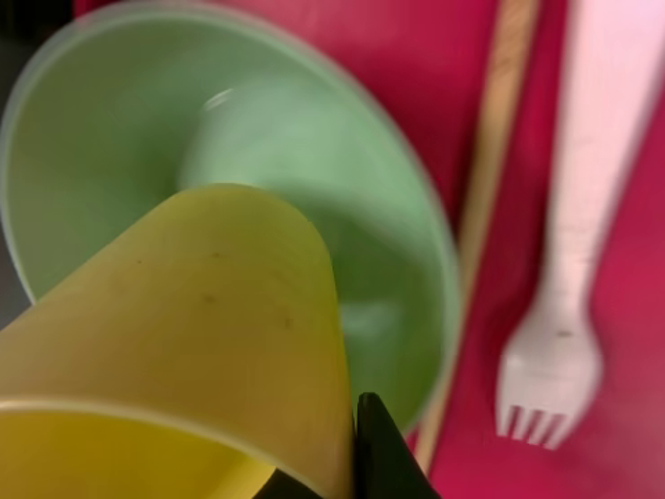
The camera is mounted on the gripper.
Operator: From the camera's viewpoint, is the spot at <536, 410> closer in than the spot at <581, 203>?
Robot: nope
Operator: The spot at <67, 31> vs the spot at <201, 219>: how much deeper into the scene is the first, in cm?
Robot: 4.3 cm
Operator: The spot at <642, 100> is how far from the camera, in cm?
Robot: 10.2 cm
Operator: Find out if the spot at <478, 168> is farther than 29 cm from the camera
Robot: nope
Operator: Check: the spot at <464, 383> nearer than 10 cm to camera?
Robot: nope
